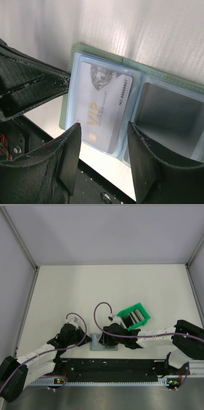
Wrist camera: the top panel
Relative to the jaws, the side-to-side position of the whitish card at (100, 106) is 0.005 meters left.
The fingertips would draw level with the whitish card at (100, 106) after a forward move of 0.026 meters.
